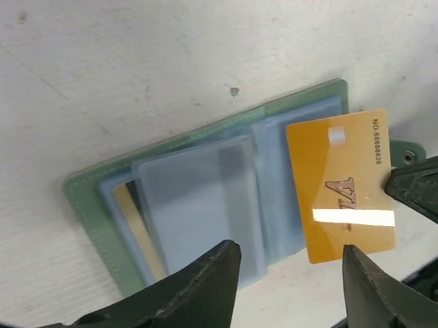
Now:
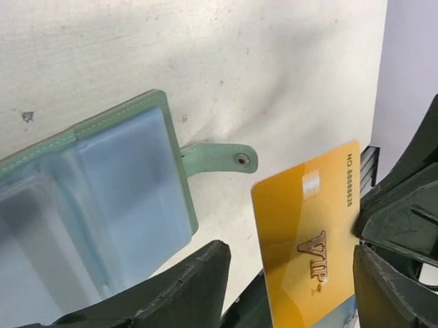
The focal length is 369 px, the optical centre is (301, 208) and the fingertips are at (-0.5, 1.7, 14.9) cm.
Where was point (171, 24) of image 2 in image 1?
[364, 18]
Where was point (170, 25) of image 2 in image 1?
[363, 20]
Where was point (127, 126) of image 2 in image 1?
[308, 109]
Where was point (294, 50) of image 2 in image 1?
out of view
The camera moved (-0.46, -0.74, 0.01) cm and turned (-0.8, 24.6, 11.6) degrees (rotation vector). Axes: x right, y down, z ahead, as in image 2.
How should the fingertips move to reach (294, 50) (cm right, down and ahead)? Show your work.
In image 1: out of view, so can't triangulate
Estimated depth ≈ 34.2 cm
Right of the camera = (x − centre x) × depth / focal length = (294 − 301) × 34.2 / 369 = -0.6 cm
Down from the camera = (y − centre y) × depth / focal length = (50 − 208) × 34.2 / 369 = -14.6 cm
Offset = (right, down, depth) − fingertips = (-0.6, -14.6, 34.2) − (-0.5, 1.7, 14.9) = (-0.1, -16.3, 19.3) cm
Would closing now pinch that exact spot? no
